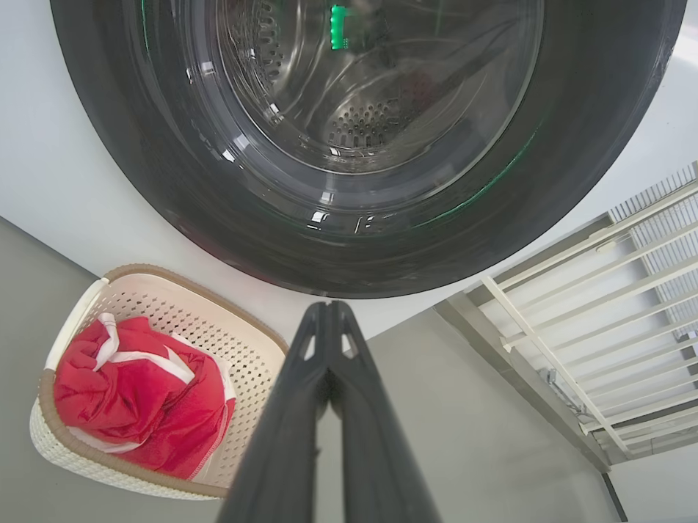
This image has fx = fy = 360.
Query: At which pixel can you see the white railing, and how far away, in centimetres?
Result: 627,327, 164.9 cm
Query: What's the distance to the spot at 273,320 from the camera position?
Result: approx. 53.3 cm
